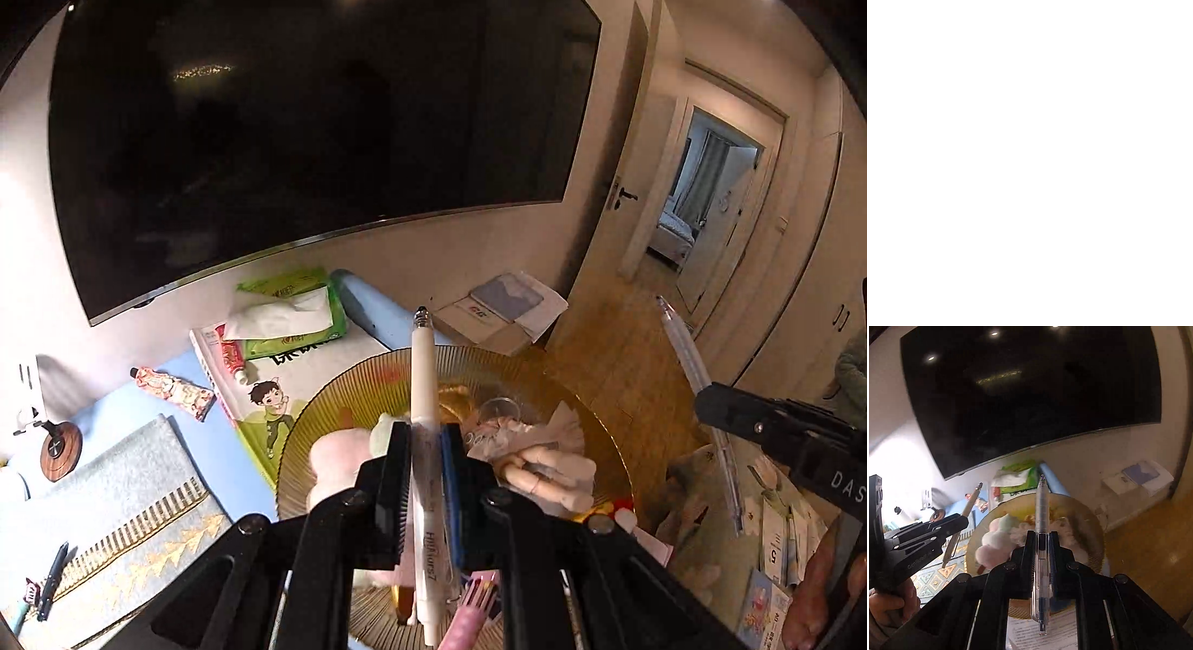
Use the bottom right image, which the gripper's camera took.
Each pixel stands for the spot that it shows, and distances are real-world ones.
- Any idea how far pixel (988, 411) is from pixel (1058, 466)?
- 14.7 in
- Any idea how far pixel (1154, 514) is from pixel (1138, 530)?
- 10.2 in
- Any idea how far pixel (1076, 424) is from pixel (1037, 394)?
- 6.1 in
